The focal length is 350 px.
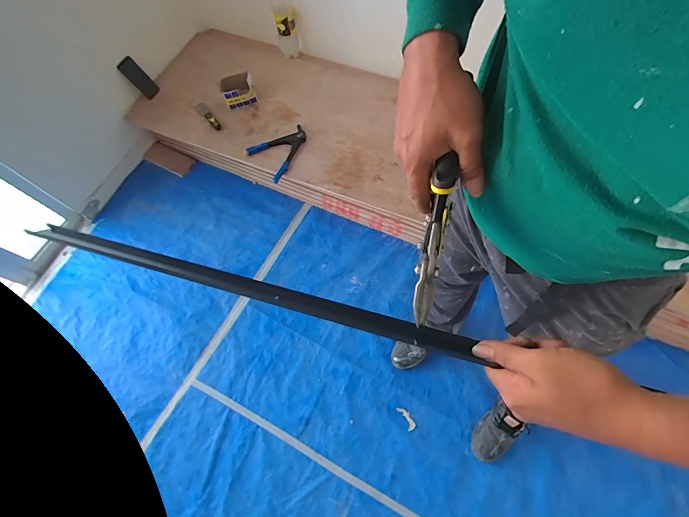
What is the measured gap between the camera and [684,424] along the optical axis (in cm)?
23.1

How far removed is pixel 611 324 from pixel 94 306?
180.4 cm

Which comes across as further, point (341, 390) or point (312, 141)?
point (312, 141)

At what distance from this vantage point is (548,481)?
1118mm

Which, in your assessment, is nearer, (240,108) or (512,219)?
(512,219)

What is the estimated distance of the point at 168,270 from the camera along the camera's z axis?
401 mm

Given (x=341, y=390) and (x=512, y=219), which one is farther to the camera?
(x=341, y=390)

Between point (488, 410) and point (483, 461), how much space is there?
156 mm

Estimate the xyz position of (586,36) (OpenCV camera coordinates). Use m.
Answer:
(0.128, -0.117, 0.183)

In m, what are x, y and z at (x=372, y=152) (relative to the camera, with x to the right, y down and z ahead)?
(0.111, -0.426, 1.386)

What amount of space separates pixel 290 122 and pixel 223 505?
57.02 inches

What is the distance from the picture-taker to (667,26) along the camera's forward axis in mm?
155

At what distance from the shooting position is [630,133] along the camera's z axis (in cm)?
19.9

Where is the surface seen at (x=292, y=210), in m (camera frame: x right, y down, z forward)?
(-0.236, -0.217, 1.575)

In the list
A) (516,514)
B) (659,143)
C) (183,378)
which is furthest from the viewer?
(183,378)

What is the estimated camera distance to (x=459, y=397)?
1.222 metres

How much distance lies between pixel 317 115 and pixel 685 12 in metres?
1.446

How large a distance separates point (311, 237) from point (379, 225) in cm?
30.2

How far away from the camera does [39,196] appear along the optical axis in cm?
150.9

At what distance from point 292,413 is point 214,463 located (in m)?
0.308

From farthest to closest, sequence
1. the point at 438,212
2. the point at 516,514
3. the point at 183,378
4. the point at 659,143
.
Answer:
1. the point at 183,378
2. the point at 516,514
3. the point at 438,212
4. the point at 659,143

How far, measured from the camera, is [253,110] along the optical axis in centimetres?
153.1

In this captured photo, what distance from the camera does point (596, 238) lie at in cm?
27.5
